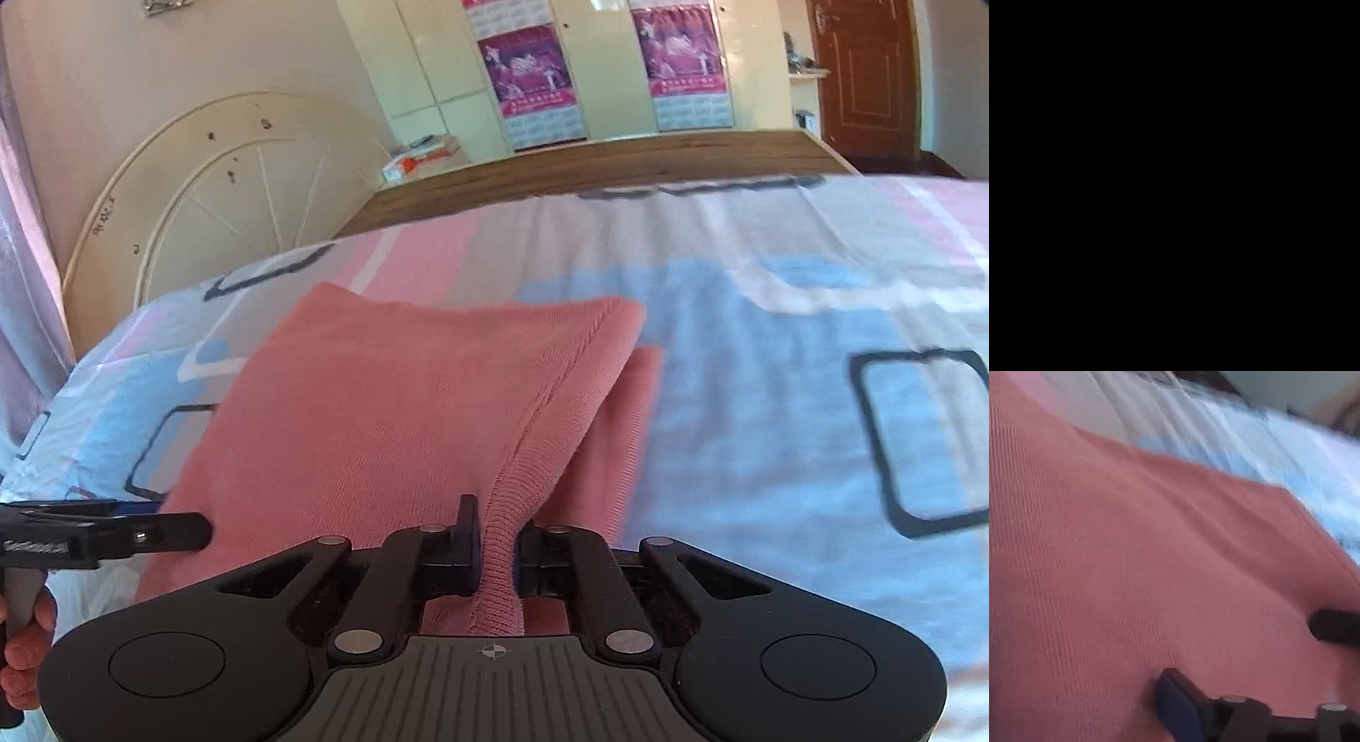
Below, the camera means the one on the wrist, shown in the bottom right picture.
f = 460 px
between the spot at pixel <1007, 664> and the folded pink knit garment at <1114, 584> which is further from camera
The folded pink knit garment at <1114, 584>.
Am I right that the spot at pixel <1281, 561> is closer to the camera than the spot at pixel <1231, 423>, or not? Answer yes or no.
Yes
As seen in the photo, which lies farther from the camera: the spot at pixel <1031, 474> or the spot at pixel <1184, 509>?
My answer is the spot at pixel <1184, 509>.
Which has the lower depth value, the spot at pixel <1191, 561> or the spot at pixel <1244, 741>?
Closer: the spot at pixel <1244, 741>
